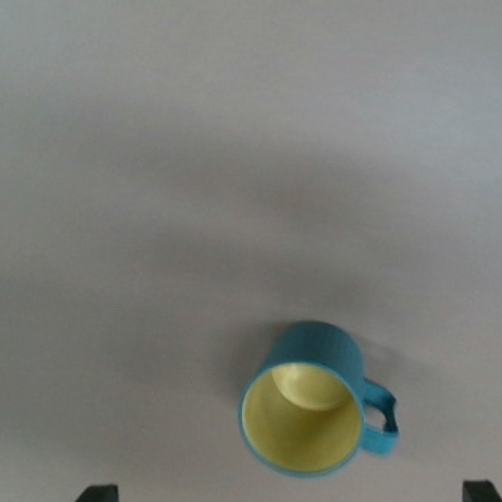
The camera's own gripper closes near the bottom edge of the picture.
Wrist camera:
1. Tell me the along-axis distance from the gripper's tips to the mug.
~11.7in
2. Verify: TCP axis passes within 2in of the mug.
no
